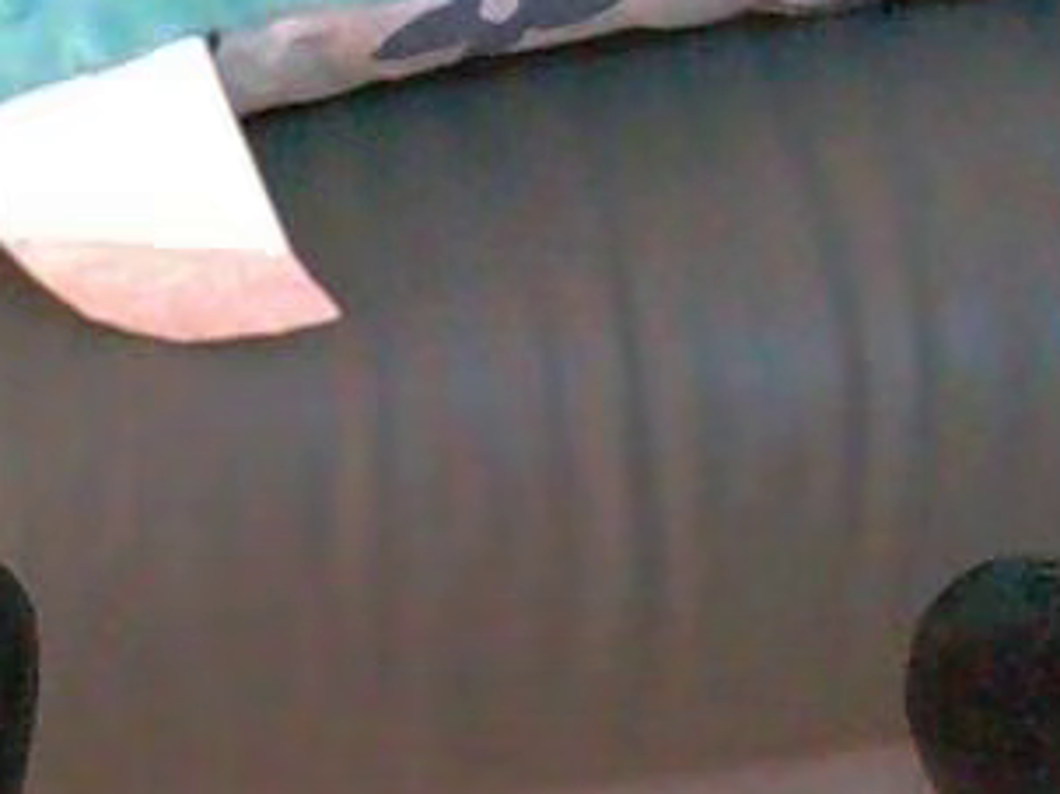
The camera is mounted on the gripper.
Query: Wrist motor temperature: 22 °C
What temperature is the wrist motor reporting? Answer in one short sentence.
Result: The wrist motor is at 22 °C.
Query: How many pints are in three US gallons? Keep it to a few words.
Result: 24 US pints
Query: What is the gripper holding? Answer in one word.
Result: Nothing
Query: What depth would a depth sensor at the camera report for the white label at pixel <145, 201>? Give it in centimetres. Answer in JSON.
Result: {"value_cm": 23.7}
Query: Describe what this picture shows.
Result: A blurry close-up of a grey-brown surface with faint vertical streaks, a white and pink flat piece at the upper left, a patterned strip along the top, and dark rounded gripper tips at the lower corners.
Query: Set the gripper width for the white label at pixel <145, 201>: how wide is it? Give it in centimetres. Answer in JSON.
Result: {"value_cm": 4.5}
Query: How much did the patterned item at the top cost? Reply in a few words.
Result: Can't tell from a photo.
